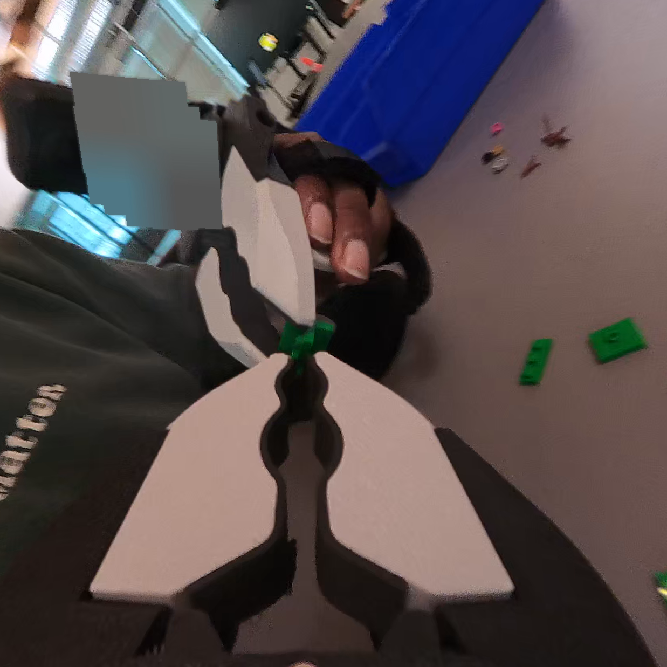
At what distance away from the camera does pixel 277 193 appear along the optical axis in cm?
15.7

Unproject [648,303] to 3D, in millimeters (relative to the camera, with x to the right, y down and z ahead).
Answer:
(129, -10, 195)

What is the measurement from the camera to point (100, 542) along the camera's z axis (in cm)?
6.4

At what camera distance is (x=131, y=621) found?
2.10 inches

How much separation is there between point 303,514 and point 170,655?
216mm

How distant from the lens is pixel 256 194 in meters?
0.16

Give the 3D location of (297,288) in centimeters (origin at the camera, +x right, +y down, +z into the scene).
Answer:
(-1.3, -1.3, 14.0)

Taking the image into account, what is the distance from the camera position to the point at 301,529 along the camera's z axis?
24.5 centimetres

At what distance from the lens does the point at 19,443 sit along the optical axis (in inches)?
9.00

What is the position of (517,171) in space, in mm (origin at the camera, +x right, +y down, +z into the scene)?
(129, -112, 340)

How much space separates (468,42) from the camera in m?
0.47

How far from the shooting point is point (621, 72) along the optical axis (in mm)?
327

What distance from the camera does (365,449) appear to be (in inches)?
3.46

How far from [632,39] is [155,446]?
416mm
